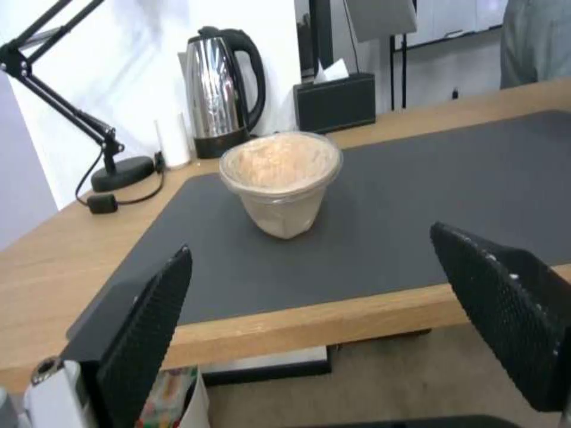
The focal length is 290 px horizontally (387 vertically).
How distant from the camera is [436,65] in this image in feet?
9.10

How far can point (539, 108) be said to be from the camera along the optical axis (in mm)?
601

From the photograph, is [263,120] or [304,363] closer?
[263,120]

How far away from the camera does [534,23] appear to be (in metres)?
0.97

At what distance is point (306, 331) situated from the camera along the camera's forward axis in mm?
217

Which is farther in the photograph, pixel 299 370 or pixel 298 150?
pixel 299 370

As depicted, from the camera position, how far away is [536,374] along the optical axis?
7.3 cm

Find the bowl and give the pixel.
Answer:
(279, 181)

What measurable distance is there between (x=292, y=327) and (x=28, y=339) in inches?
9.73

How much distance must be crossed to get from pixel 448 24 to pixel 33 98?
9.996ft

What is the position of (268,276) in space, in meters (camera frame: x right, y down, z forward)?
(-0.015, 0.041, 0.281)

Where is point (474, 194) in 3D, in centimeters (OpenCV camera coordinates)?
(24.0, -2.5, 35.9)

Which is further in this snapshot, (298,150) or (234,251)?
(298,150)

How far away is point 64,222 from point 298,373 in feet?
3.25

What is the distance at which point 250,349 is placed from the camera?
0.22 meters

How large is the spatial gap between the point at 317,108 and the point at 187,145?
32.9 cm

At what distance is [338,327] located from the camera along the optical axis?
21.7cm

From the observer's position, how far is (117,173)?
25.77 inches
